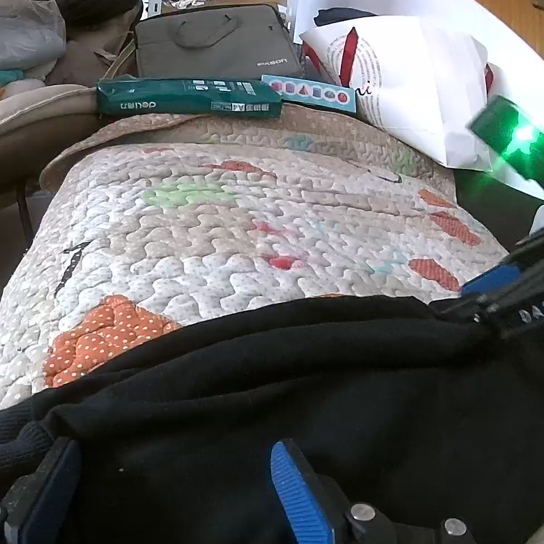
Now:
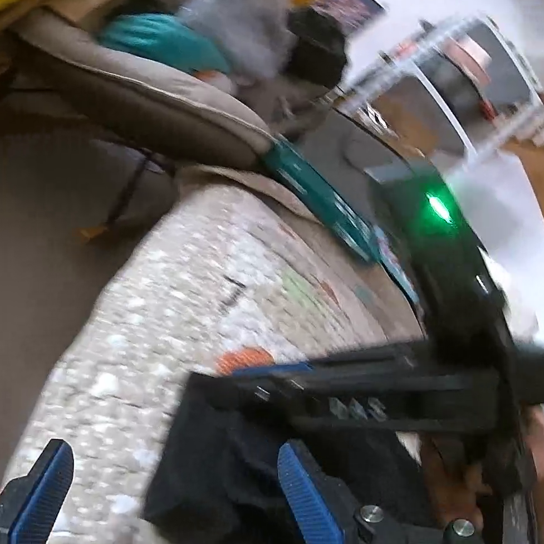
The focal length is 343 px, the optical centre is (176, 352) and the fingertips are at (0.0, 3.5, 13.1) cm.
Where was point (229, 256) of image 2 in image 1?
[72, 226]
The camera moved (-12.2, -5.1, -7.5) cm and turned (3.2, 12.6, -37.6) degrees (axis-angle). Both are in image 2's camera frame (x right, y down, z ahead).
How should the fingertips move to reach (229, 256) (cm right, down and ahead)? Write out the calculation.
Same point in image 1: (72, 226)
Lens distortion: significant, but it mostly cancels in the depth
Without the rotation = (72, 226) rotated by (-3.2, -12.6, 37.6) degrees = (93, 176)
Shift in x = 93 - 229 = -136 px
Pixels from centre = 93 - 176 = -83 px
Depth = (focal length * move right - pixels from centre * move ahead) / shift = (343 * (-12.2) - (-83) * (-7.5)) / (-136) = (-4184.6 - 622.5) / (-136) = -4807.1 / (-136) = 35.3 cm
Right of the camera ~ 5.7 cm
Down from the camera ~ -10.2 cm
From the fingertips = (right, down, depth) - fingertips = (5.7, -10.2, 35.3) - (0.0, 3.5, 13.1) = (5.7, -13.7, 22.2) cm
If I closed now, would that point be between the fingertips? no
